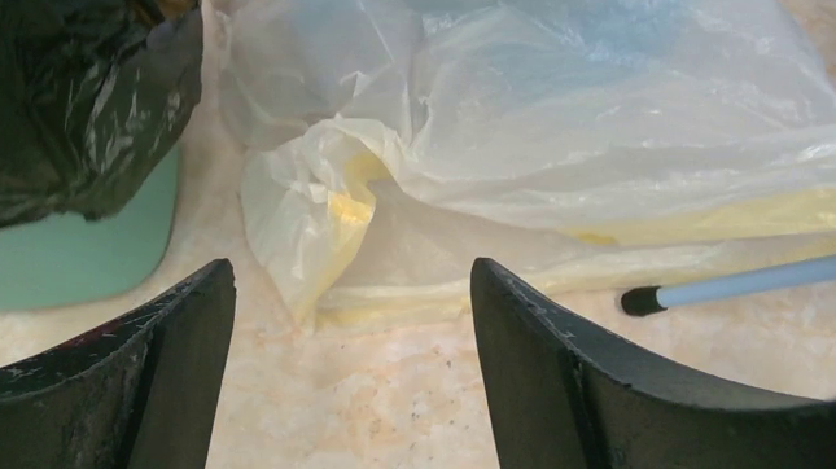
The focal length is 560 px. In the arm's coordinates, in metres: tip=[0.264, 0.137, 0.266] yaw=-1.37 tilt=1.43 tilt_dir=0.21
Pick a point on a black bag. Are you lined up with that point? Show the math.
Black bag: pixel (9, 62)
Spot straight below the gripper: (382, 429)
Gap right in the image ≈ -0.143 m
Gap up in the image ≈ 0.105 m
Image right, in the arm's axes = (cos(yaw), sin(yaw)) = (cos(-1.37), sin(-1.37)) = (0.199, -0.980)
Image up, in the arm's axes = (-sin(yaw), cos(yaw)) = (0.980, 0.199)
Move = gap right × image right + gap up × image up = -0.143 × (0.199, -0.980) + 0.105 × (0.980, 0.199) = (0.074, 0.161) m
New position = tip + move = (0.264, 0.137) + (0.074, 0.161) = (0.338, 0.298) m
Length of the move = √(0.074² + 0.161²) = 0.177 m
Lined up (within 0.02 m)? 0.177 ≥ 0.02, so no
